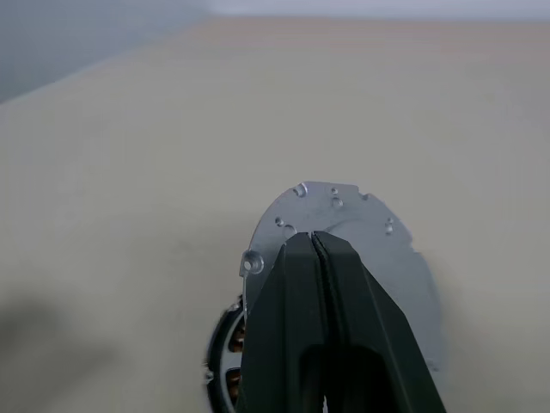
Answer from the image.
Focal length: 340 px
<question>From the camera, how far is the surface at (312, 209)? No need to be exact.</question>
<answer>11 centimetres</answer>
<question>Work out which of the surface at (229, 328) and the surface at (421, 376) is closer to the camera.</question>
<answer>the surface at (421, 376)</answer>
<question>What's the z-distance of the surface at (265, 292) from the camera? No need to be exact.</question>
<answer>7 centimetres</answer>
